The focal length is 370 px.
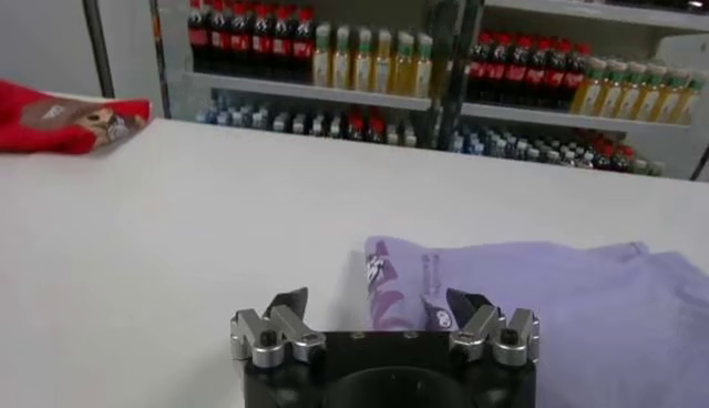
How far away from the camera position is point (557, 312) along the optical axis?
277 mm

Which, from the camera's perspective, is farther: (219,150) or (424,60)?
(424,60)

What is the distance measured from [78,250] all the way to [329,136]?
1.145m

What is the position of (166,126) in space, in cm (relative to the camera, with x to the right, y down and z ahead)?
(-29.0, -12.8, 56.0)

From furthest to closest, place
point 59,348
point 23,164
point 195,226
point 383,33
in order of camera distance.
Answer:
point 383,33, point 23,164, point 195,226, point 59,348

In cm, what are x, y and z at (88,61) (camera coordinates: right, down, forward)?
(-135.1, -74.9, 183.1)

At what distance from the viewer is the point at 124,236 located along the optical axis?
0.316m

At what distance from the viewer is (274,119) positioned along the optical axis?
4.738 ft

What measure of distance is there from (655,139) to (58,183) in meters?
1.953

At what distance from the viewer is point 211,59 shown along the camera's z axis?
1.278 metres

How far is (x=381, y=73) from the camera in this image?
50.51 inches

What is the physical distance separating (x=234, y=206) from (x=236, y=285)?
4.81 inches

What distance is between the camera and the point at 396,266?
304 millimetres

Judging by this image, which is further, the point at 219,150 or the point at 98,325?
the point at 219,150

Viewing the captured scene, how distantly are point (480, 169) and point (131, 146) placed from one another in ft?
1.599

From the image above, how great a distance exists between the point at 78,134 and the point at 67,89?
1949mm

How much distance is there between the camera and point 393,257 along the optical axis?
1.031 feet

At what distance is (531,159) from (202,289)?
140.8cm

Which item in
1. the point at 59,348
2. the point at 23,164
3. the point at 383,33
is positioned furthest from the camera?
the point at 383,33

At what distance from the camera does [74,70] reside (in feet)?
6.068

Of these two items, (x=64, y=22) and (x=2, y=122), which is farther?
(x=64, y=22)

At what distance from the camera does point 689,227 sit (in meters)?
0.444

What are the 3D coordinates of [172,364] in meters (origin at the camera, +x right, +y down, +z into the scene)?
(-0.109, 0.092, 0.216)
